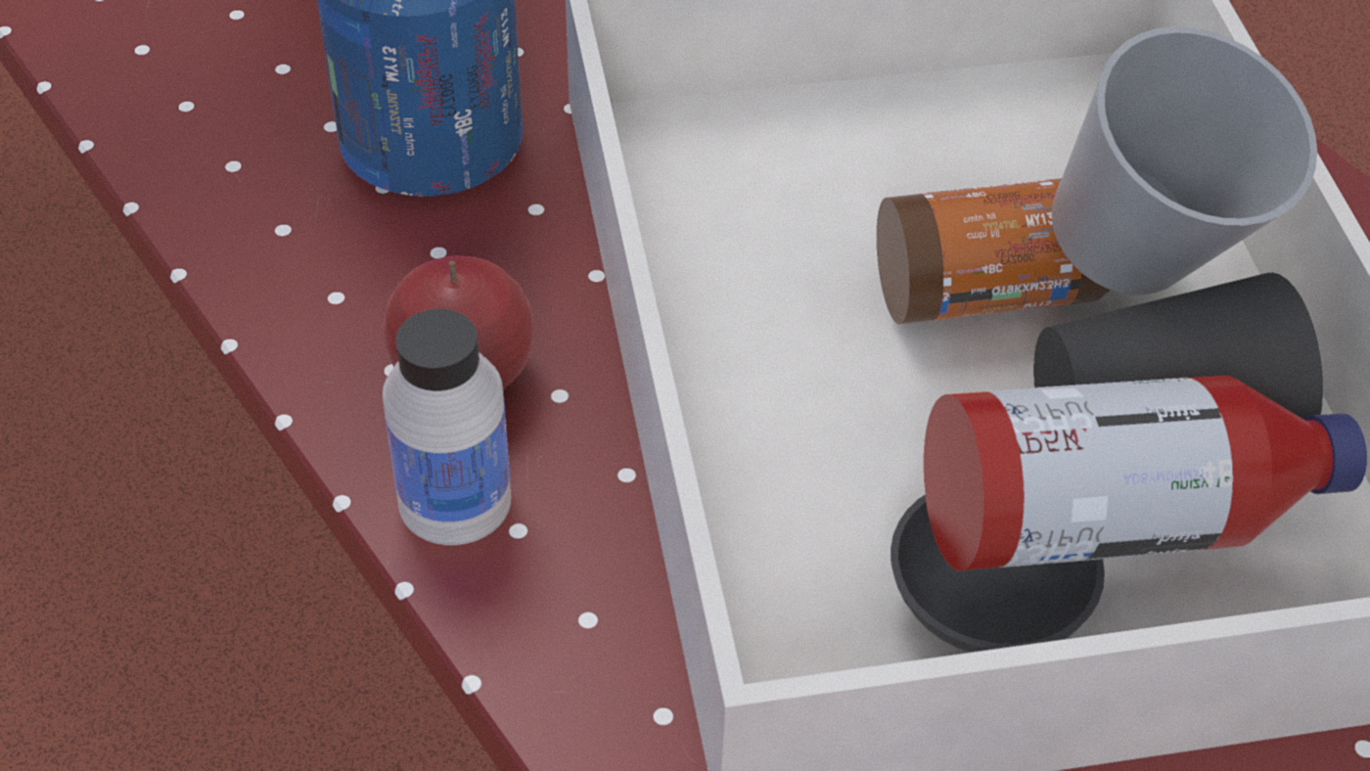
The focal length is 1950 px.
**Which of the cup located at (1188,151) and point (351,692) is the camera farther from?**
point (351,692)

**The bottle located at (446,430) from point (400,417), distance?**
0.7 in

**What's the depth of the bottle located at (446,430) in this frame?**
28.6 in

